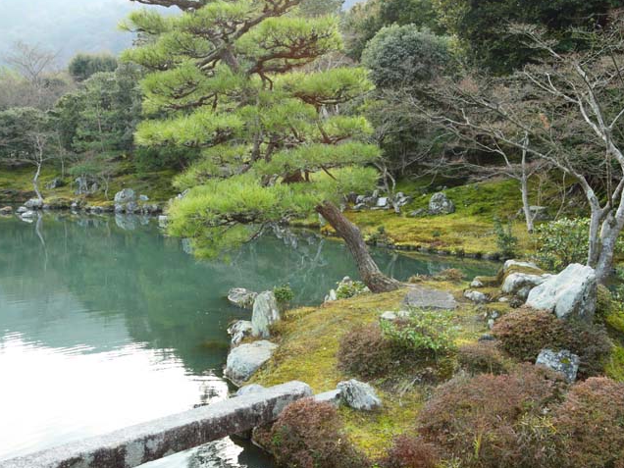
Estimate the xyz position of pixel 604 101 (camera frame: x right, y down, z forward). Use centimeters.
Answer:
(1241, -560, 2294)

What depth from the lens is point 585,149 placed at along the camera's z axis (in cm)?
2198

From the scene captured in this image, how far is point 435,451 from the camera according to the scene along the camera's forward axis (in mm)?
7272

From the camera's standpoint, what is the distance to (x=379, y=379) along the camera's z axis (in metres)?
9.42

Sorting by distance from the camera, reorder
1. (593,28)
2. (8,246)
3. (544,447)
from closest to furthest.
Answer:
(544,447) → (593,28) → (8,246)

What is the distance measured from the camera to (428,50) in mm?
35390

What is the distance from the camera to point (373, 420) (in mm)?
8103

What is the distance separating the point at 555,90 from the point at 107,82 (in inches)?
2035

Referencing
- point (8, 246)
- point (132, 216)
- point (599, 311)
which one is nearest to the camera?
point (599, 311)

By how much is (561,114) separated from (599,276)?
1201cm

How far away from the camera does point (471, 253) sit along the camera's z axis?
25.1m

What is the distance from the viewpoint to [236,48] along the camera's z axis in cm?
1285

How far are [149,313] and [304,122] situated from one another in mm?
8708

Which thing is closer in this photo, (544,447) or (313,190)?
(544,447)

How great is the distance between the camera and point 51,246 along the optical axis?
3260 cm

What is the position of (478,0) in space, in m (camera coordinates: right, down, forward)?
(8.71, -12.14, 28.97)

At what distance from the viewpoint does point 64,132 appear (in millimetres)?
57845

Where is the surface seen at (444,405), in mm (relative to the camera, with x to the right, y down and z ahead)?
(1914, 2472, 7765)

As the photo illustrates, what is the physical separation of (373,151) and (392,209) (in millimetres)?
23714

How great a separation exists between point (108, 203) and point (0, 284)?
28645 millimetres

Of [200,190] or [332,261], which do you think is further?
[332,261]

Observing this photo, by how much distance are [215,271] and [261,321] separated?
11.5 meters

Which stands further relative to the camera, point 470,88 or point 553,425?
point 470,88
